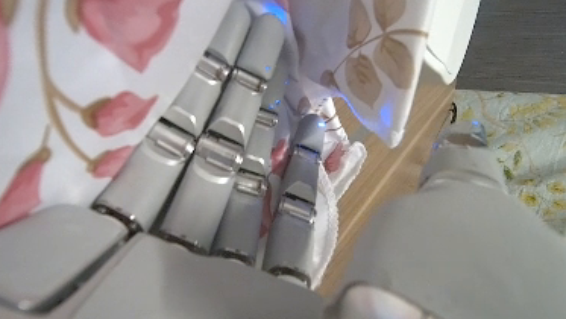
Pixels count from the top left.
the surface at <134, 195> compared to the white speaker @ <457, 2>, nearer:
The surface at <134, 195>.
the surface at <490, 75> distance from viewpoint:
69 in.
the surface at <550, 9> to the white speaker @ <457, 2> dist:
64 in.
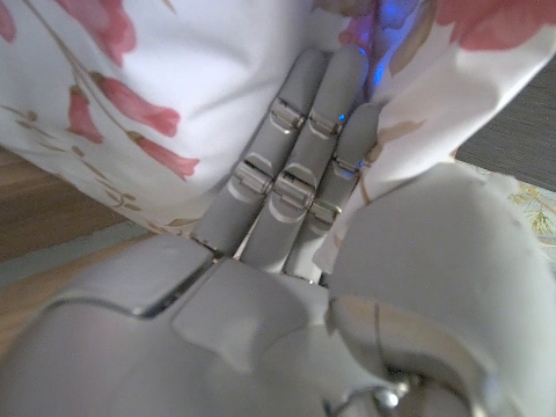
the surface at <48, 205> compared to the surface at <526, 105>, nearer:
The surface at <48, 205>.
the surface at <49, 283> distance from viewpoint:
10 in.
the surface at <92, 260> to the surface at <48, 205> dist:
2 in.
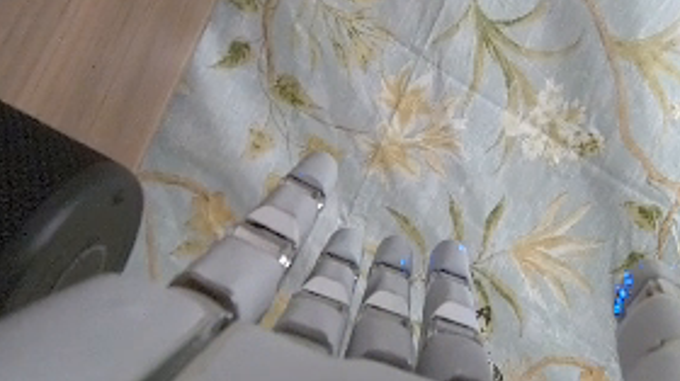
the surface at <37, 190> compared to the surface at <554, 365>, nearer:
The surface at <37, 190>.
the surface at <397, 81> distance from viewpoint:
20 in.
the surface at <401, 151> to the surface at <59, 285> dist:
15 in.
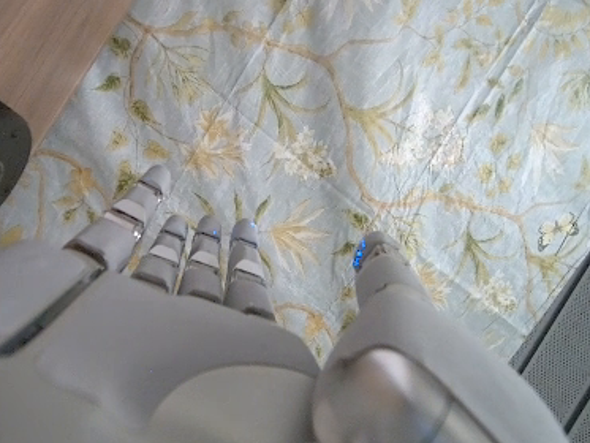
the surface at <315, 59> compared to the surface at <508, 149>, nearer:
The surface at <315, 59>.
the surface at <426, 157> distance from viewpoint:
24 in.
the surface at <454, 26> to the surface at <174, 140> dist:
18 in.
